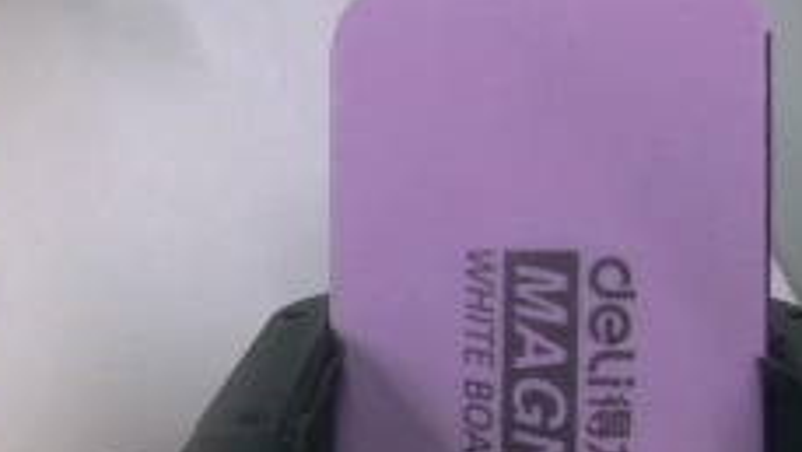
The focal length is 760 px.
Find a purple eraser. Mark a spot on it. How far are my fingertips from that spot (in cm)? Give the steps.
Where the fingertips would meet: at (528, 345), depth: about 11.2 cm
Purple eraser: at (548, 96), depth: about 7.9 cm
Forward = object depth - fingertip depth = 7.9 - 11.2 = -3.3 cm
Right of the fingertips: about -0.1 cm
Down from the fingertips: about -2.8 cm
Distance = sqrt(forward^2 + right^2 + down^2) = sqrt((-3.3)^2 + (-0.1)^2 + (-2.8)^2) = 4.3 cm
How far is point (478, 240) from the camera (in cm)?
7.9
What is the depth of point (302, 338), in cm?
8.1
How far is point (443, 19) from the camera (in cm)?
8.0
